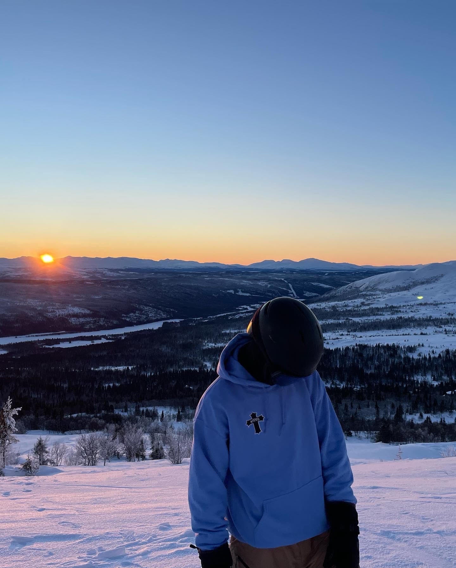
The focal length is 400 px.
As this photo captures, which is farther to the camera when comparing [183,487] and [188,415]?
[188,415]

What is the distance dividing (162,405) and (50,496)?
42308mm

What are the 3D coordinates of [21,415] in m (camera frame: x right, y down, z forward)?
(-23.10, 14.63, 44.47)

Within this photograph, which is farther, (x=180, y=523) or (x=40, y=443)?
(x=40, y=443)

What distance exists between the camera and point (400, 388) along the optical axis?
48125 millimetres

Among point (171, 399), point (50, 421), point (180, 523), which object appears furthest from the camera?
point (171, 399)

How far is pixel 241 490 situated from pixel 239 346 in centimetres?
78

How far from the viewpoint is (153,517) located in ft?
16.6

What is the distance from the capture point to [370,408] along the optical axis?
134 ft

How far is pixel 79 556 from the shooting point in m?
3.78

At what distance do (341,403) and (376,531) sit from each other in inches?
1610

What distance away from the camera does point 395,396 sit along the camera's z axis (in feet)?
148

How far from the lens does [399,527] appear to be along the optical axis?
13.2ft

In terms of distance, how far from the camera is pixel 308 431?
2234mm

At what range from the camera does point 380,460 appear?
42.0 feet

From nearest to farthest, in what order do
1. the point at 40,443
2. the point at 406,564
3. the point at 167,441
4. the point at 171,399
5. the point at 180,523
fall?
the point at 406,564 < the point at 180,523 < the point at 40,443 < the point at 167,441 < the point at 171,399

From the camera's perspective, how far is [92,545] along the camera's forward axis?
406 centimetres

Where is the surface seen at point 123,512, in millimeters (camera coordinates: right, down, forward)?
(-1420, 3103, 5406)

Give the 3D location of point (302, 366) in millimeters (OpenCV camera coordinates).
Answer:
(397, 436, 2109)

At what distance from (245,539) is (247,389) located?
80cm

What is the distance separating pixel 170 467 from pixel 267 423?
11212 millimetres

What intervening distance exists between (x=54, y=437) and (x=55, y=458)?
13.2m
